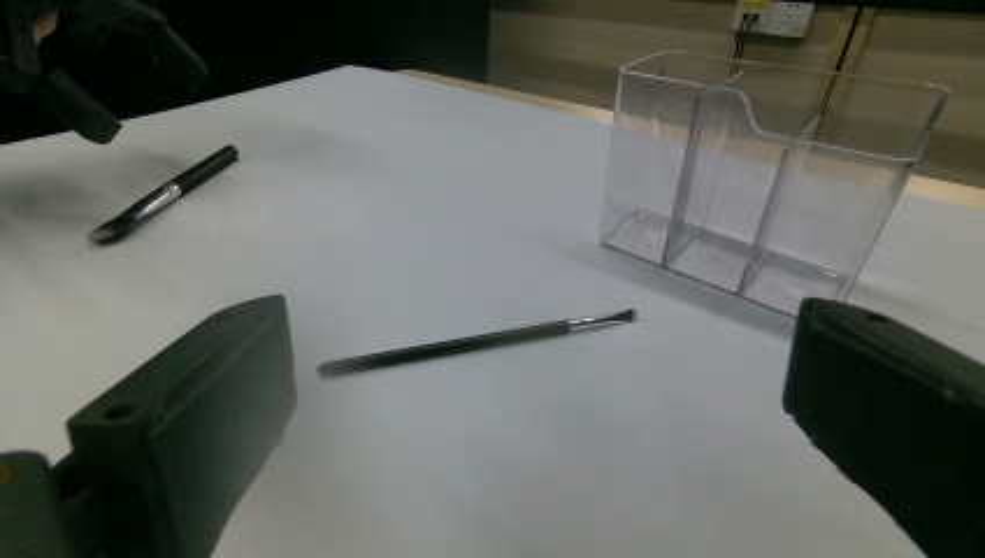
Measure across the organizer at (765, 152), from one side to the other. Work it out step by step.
Real size ≈ 11.8 cm
Edges: (754, 301), (785, 68)
Apparent size = √((785 - 754)² + (301 - 68)²) = 235 px
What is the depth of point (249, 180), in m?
0.39
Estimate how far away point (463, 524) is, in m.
0.16
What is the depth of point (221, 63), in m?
0.86
